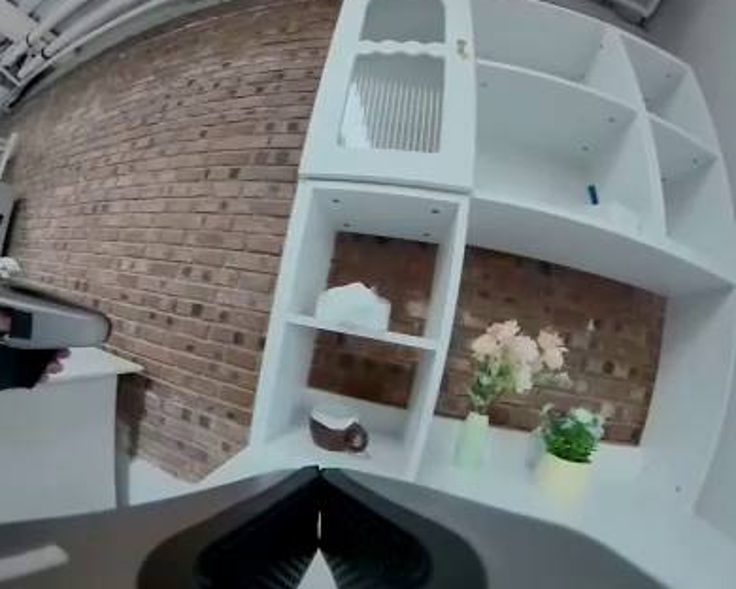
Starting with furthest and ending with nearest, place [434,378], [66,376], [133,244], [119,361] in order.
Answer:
[133,244]
[119,361]
[66,376]
[434,378]

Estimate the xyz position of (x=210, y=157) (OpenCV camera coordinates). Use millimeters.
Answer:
(-536, -499, 873)

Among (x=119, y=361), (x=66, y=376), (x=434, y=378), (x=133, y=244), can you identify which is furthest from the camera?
(x=133, y=244)

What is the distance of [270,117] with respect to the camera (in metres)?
0.87

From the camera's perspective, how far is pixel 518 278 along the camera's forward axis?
2.490ft

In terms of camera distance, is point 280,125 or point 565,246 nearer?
point 565,246

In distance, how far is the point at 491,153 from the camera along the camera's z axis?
0.72m

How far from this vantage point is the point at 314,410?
516 mm

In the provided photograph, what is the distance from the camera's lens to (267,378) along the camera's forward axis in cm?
45.5

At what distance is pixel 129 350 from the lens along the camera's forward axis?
2.634ft

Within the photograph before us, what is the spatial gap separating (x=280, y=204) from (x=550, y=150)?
2.578ft

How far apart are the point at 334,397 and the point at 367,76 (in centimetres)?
71.7

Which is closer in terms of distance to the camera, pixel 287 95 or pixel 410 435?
pixel 410 435

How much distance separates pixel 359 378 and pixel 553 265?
63.1 cm

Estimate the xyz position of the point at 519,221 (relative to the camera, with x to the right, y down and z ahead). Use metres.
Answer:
(0.288, -0.140, 0.519)

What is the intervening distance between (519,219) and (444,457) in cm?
51.3

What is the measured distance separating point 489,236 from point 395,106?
33.4 cm

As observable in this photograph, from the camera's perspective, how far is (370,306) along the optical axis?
45.7 centimetres

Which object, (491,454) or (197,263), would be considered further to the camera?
(197,263)

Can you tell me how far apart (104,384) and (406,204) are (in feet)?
3.13

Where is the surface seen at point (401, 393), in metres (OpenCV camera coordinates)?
(0.093, 0.263, 0.735)

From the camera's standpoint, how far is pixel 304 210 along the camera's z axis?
1.612ft

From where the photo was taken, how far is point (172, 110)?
92.4cm
